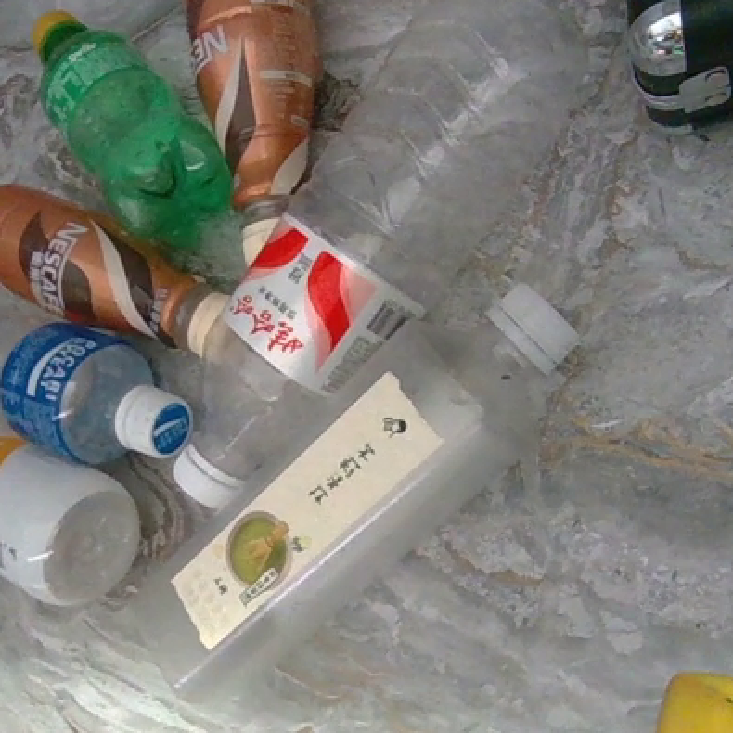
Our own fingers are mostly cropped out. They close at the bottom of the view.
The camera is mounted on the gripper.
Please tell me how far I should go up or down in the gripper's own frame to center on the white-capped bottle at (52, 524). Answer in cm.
Down by 10.0 cm
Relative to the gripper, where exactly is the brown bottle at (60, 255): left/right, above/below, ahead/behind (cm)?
Left by 11.3 cm / up by 0.4 cm / forward by 28.4 cm
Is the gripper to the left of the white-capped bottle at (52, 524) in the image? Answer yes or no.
No
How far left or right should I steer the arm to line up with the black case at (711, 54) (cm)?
Right by 12.3 cm
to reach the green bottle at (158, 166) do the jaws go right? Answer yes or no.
No
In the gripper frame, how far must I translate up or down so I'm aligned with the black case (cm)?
Up by 8.5 cm
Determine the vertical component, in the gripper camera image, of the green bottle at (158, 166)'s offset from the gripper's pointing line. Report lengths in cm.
Up by 4.5 cm
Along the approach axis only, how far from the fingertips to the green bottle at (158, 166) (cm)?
28.1 cm
